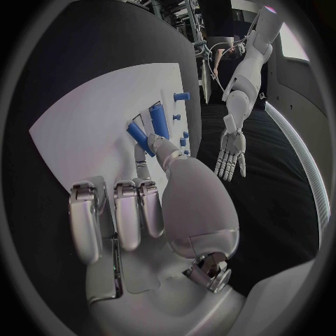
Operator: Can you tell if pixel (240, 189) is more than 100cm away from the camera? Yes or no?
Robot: No
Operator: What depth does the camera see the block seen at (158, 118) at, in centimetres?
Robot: 15.5cm
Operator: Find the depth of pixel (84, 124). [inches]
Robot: 3.2in
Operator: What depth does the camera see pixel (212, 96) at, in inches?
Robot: 84.7in
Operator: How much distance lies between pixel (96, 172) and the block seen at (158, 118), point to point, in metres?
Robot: 0.120m
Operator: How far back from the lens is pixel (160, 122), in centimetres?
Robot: 16.0cm
